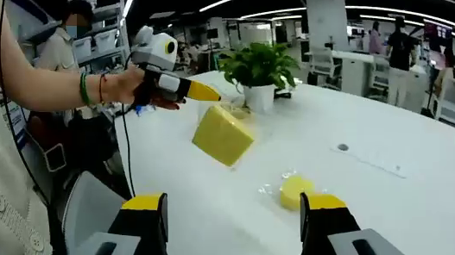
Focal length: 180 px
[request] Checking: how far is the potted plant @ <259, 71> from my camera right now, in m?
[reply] Its depth is about 0.718 metres.
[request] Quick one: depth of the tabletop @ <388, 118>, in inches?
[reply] That's 25.2 inches.
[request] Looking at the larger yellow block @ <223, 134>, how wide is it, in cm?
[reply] It's about 8.5 centimetres across.
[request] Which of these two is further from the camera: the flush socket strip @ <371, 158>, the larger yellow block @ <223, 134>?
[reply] The flush socket strip sits farther back.
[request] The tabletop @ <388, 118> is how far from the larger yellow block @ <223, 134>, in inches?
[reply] approx 33.1 inches
